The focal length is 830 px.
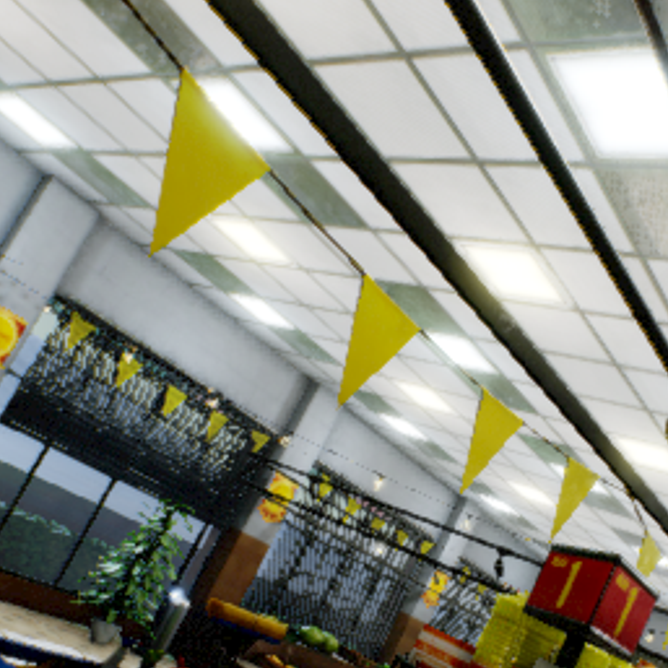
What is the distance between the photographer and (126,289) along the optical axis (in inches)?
477

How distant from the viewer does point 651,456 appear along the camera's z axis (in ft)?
29.6

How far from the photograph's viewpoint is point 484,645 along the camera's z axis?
8.13ft

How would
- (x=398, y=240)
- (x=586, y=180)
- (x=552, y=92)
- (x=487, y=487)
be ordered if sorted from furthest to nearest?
(x=487, y=487)
(x=398, y=240)
(x=586, y=180)
(x=552, y=92)

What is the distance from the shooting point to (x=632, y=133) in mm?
4640

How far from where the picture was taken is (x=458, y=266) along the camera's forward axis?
6.69ft

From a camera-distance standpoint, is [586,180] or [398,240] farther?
[398,240]

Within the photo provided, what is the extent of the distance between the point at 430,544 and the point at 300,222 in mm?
10158

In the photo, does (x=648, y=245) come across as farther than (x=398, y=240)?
No

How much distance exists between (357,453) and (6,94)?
824 centimetres

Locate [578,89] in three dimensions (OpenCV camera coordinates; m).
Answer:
(1.33, -1.25, 4.60)

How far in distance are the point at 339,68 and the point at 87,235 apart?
6.50 metres

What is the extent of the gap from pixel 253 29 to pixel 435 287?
648 centimetres

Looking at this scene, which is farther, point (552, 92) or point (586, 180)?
point (586, 180)

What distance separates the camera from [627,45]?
4143mm

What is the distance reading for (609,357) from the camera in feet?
23.9

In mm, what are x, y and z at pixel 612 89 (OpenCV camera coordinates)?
(1463, -1223, 4449)

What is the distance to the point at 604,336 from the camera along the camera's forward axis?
6984 millimetres

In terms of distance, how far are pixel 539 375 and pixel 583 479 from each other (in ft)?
1.72

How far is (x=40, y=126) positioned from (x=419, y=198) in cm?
489

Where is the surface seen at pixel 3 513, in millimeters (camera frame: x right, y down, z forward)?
(-4277, 2472, 11497)

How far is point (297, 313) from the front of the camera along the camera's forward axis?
36.5 ft

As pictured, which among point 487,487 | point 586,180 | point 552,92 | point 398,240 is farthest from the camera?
point 487,487
